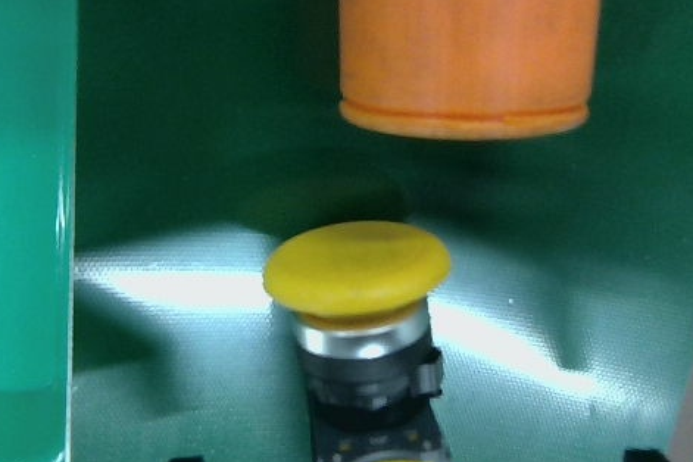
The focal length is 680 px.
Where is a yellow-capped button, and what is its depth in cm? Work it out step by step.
Position in the image: (345, 269)
Opposite edges: (266, 275), (449, 262)
Apparent size = √((449 - 266)² + (275 - 262)²) = 183 px
Actual size ≈ 3.7 cm
Distance from the camera = focal length · actual size / apparent size = 680 · 3.7 / 183 = 13.7 cm
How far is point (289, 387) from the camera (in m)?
0.162
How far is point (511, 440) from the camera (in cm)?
17.1
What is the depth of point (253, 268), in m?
0.152
